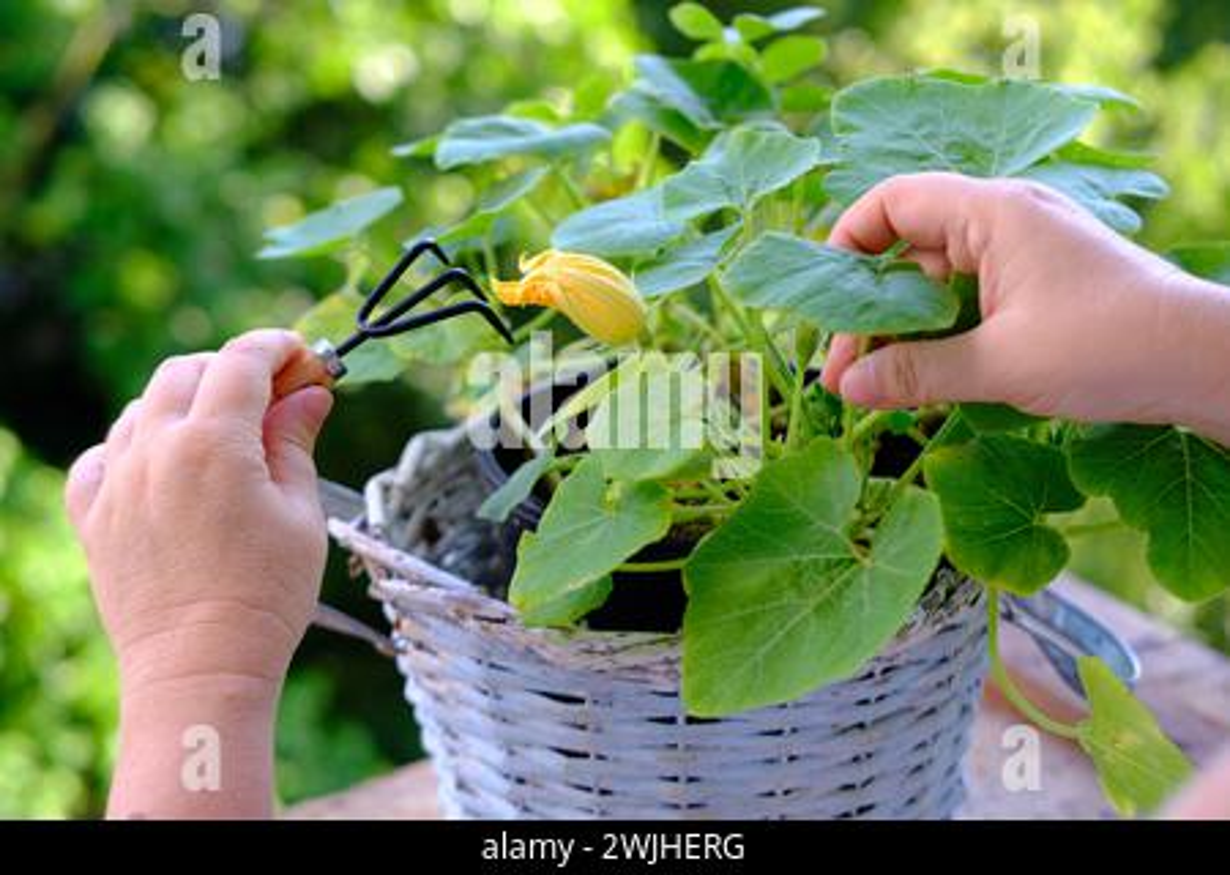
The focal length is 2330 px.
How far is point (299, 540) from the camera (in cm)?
85.9
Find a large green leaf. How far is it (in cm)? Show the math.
Pixel: (799, 583)
Edge pixels: (684, 698), (914, 488)
Apparent span = sqrt((914 - 684)^2 + (698 - 488)^2) = 311 px
Physical span ≈ 11.7 cm
Depth = focal length * physical span / apparent span = 2330 * 11.7 / 311 = 87.7 cm
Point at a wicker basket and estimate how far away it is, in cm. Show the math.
Pixel: (627, 687)
Edge pixels: (332, 529), (960, 775)
Apparent span = sqrt((960 - 332)^2 + (775 - 529)^2) = 674 px
Physical span ≈ 27.7 cm
Depth = focal length * physical span / apparent span = 2330 * 27.7 / 674 = 95.8 cm
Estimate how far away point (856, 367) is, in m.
0.868
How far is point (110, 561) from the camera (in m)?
0.859
